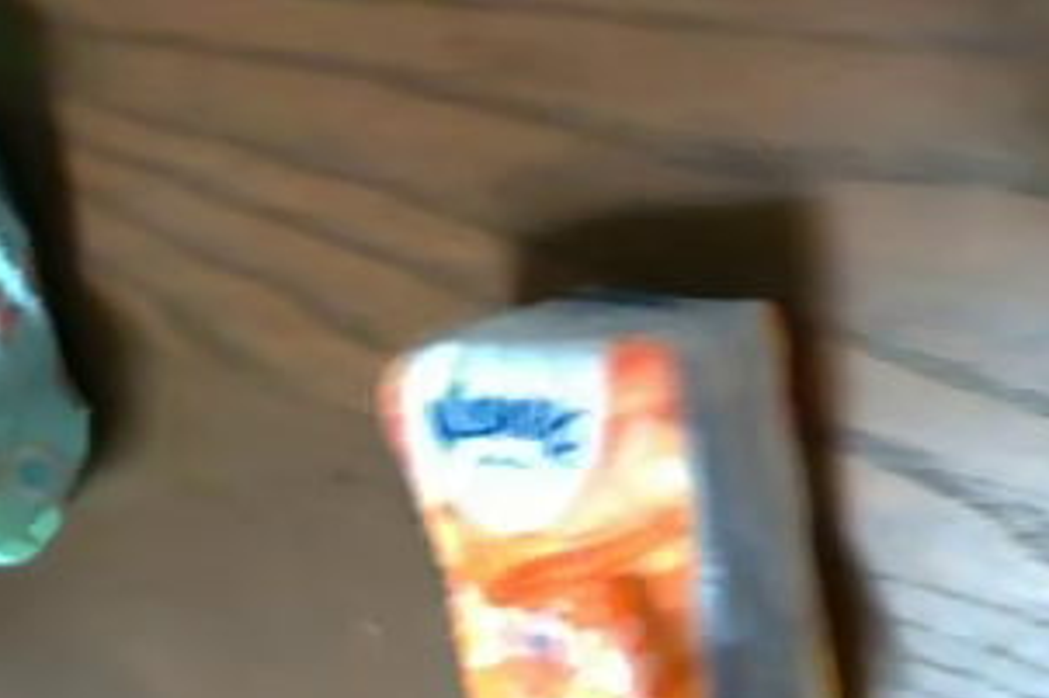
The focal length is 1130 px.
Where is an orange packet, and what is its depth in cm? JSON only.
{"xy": [595, 567], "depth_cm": 14.4}
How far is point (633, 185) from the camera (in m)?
0.155
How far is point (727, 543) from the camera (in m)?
0.143
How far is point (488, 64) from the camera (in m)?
0.161
